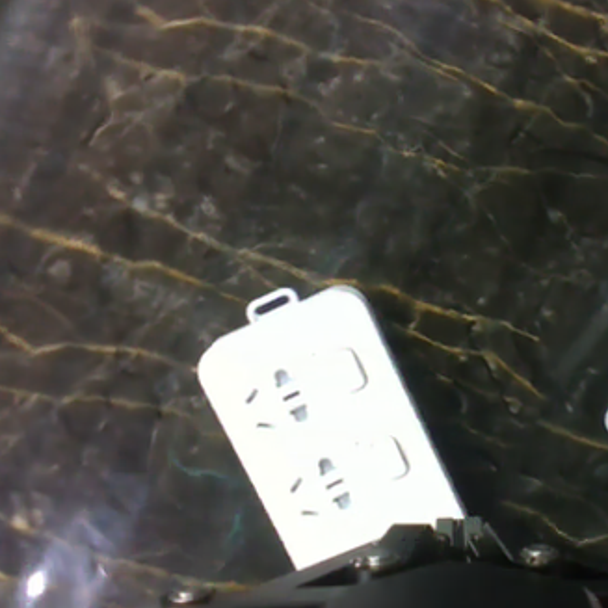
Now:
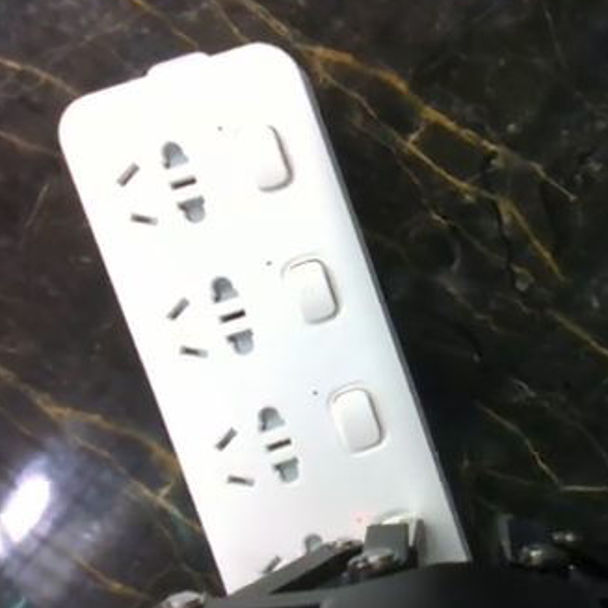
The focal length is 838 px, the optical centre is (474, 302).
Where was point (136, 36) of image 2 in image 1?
[196, 305]
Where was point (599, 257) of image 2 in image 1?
[565, 376]
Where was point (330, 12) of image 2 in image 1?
[336, 253]
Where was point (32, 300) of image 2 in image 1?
[166, 511]
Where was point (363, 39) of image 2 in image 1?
[364, 266]
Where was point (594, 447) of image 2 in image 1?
[592, 509]
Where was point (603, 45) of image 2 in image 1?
[533, 227]
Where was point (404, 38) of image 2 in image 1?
[390, 257]
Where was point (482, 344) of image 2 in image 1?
[496, 458]
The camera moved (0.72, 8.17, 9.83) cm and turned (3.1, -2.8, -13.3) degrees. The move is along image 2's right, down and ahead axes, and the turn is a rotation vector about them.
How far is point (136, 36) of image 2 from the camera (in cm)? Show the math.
Same point in image 1: (196, 305)
Lens distortion: small
With the camera's turn undone = (196, 305) rotated by (-3.1, 2.8, 13.3) degrees = (242, 291)
Shift in y = 291 - 36 = 255 px
Pixels from centre = 291 - 302 = -11 px
Depth = (focal length × move down - pixels from centre × move ahead) / shift = (838 × 8.17 - (-11) × 9.83) / 255 = (6846.46 - (-108.13)) / 255 = 6954.59 / 255 = 27.3 cm
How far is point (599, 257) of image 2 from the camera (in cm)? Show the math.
Same point in image 1: (565, 376)
Lens distortion: small
With the camera's turn undone = (565, 376) rotated by (-3.1, 2.8, 13.3) degrees = (582, 446)
Shift in y = 446 - 257 = 189 px
Pixels from centre = 446 - 302 = 144 px
Depth = (focal length × move down - pixels from centre × move ahead) / shift = (838 × 8.17 - 144 × 9.83) / 189 = (6846.46 - 1415.52) / 189 = 5430.94 / 189 = 28.7 cm
